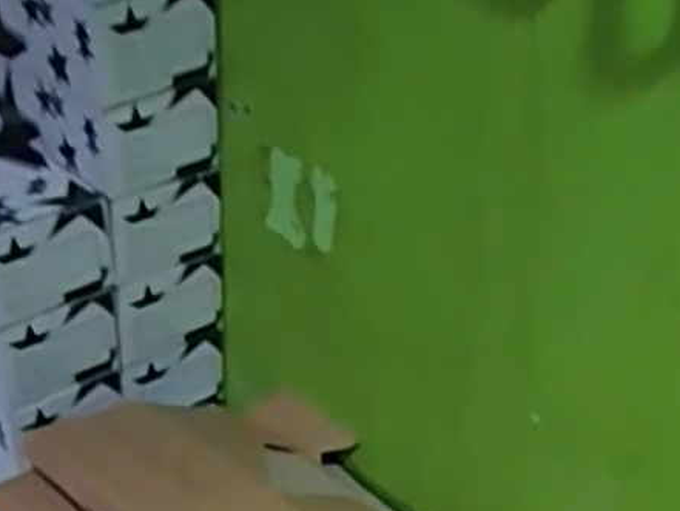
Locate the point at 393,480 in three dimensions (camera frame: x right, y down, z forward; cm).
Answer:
(4.7, 20.1, 104.2)

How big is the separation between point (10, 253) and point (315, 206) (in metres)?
0.274

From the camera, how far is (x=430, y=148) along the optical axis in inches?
35.30

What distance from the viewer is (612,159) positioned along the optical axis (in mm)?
750

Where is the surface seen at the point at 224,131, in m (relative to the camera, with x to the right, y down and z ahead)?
(-0.108, -0.115, 1.071)

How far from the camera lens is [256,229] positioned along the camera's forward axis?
3.636ft

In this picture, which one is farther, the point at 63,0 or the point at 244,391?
the point at 244,391

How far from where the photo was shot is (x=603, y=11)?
0.705 m

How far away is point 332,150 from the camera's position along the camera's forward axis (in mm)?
994

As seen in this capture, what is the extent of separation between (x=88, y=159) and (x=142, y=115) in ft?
0.221

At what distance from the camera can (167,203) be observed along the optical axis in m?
1.087

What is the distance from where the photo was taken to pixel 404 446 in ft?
3.381

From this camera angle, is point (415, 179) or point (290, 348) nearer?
point (415, 179)

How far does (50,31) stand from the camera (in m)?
1.020

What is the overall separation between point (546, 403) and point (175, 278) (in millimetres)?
427

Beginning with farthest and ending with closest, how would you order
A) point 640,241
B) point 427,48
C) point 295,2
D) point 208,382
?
point 208,382
point 295,2
point 427,48
point 640,241

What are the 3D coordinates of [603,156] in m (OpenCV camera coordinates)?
(0.168, -0.063, 0.754)

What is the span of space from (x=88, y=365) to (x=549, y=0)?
599mm

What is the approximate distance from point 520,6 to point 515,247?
18.9cm

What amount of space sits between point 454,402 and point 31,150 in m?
0.497

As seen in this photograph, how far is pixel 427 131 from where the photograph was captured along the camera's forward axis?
0.893m

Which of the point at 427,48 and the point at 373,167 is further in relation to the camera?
the point at 373,167

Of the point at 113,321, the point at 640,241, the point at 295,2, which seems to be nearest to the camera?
the point at 640,241
